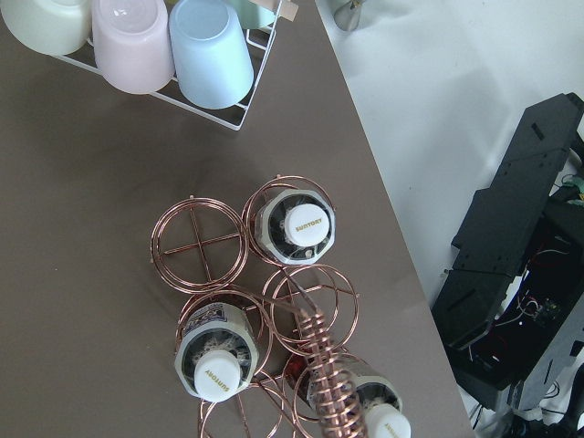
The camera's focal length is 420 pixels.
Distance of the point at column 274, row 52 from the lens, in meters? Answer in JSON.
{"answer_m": 0.530}
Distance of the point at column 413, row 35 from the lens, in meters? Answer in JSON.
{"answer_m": 0.689}
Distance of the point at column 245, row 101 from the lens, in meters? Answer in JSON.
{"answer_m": 0.512}
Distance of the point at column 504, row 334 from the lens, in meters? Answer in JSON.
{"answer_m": 0.612}
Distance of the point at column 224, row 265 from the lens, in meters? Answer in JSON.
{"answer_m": 0.502}
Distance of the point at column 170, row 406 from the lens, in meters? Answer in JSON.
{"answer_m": 0.480}
